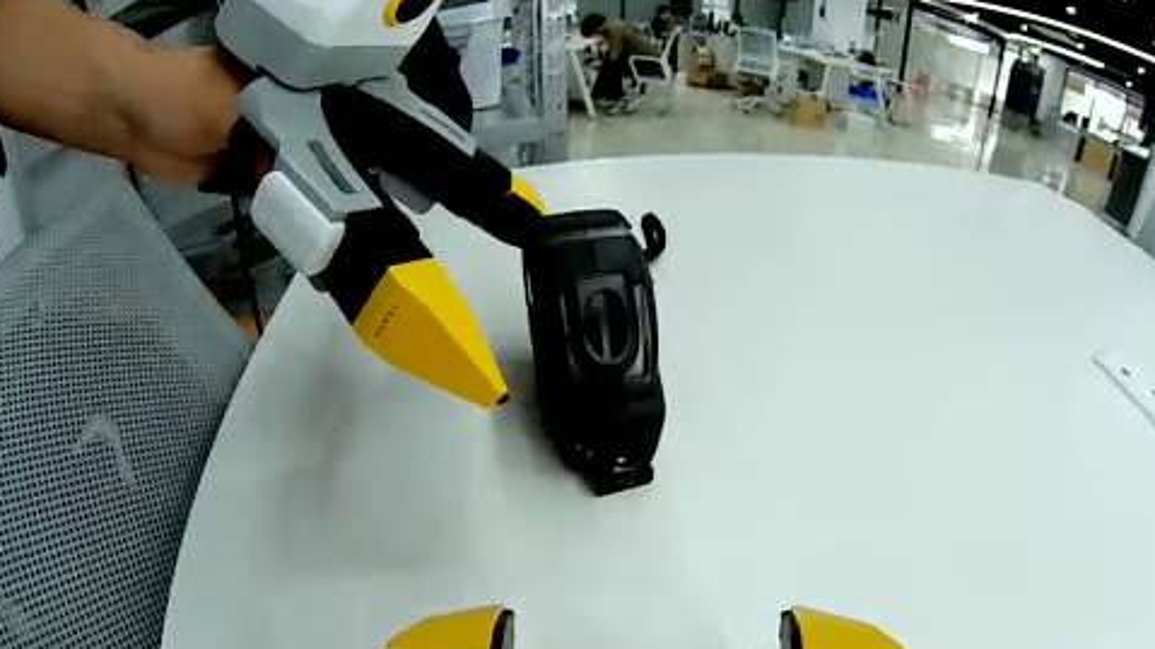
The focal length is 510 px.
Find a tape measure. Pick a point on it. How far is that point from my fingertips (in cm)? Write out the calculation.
Where the fingertips would meet: pixel (662, 596), depth ≈ 12.5 cm
Tape measure: pixel (596, 338), depth ≈ 17.7 cm
Forward = object depth - fingertip depth = 17.7 - 12.5 = 5.2 cm
Right of the fingertips ≈ -2.2 cm
Down from the fingertips ≈ -7.0 cm
Straight-line distance = √(forward² + right² + down²) = √(5.2² + (-2.2)² + (-7.0)²) = 9.0 cm
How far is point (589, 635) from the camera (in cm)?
14.6
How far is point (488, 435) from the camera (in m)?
0.21
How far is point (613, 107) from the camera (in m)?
3.52
